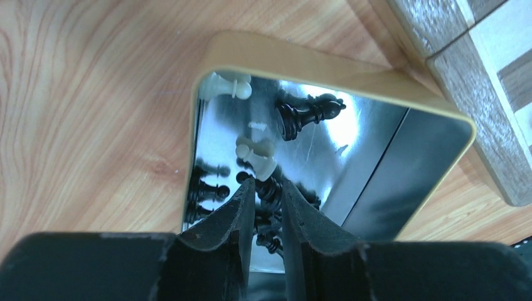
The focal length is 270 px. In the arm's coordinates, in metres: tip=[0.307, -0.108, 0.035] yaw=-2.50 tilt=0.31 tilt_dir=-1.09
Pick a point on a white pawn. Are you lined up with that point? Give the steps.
White pawn: pixel (263, 163)
Spot straight below the gripper: (267, 170)
Gap right in the picture ≈ -0.003 m
Gap up in the picture ≈ 0.005 m
Picture right, in the arm's axes = (cos(yaw), sin(yaw)) = (cos(-2.50), sin(-2.50)) = (-0.801, -0.598)
Picture up, in the arm's axes = (-sin(yaw), cos(yaw)) = (0.598, -0.801)
Move = gap right × picture right + gap up × picture up = -0.003 × (-0.801, -0.598) + 0.005 × (0.598, -0.801) = (0.005, -0.002) m
Goal = tip + move = (0.307, -0.108) + (0.005, -0.002) = (0.312, -0.110) m
Distance to move = √(0.005² + (-0.002)²) = 0.005 m
Lined up (within 0.02 m)? 0.005 < 0.02, so yes
